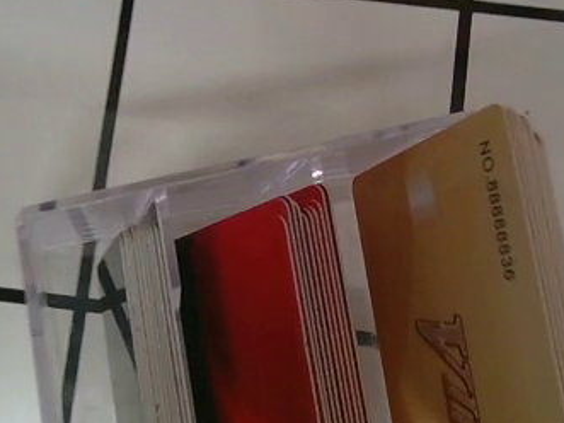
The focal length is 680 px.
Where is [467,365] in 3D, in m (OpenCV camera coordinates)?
(0.036, 0.030, 0.127)

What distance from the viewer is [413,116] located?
0.642 feet

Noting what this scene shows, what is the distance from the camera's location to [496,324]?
0.12 m

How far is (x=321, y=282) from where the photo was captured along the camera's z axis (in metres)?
0.12

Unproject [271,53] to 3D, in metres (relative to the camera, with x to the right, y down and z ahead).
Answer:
(-0.003, -0.046, 0.200)

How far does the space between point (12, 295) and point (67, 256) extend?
0.02 meters

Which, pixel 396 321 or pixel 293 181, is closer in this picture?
pixel 396 321

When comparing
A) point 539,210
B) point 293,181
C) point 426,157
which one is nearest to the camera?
point 539,210

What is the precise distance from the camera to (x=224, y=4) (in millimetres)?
203

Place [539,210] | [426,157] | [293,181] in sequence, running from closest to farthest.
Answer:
1. [539,210]
2. [426,157]
3. [293,181]

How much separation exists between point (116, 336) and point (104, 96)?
0.07 m

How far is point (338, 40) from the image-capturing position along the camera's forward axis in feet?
0.66

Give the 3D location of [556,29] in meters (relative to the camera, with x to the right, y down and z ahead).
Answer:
(0.081, -0.053, 0.198)

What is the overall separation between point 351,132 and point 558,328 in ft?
0.33

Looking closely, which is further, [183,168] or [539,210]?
[183,168]

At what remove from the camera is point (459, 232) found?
126 mm

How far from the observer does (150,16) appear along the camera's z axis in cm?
20.3

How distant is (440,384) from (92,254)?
0.348 ft

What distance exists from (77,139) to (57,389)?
0.07 meters

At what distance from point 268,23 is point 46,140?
0.07 m

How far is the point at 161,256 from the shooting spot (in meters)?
0.14

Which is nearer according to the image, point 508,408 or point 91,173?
point 508,408

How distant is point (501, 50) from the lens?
0.20 m
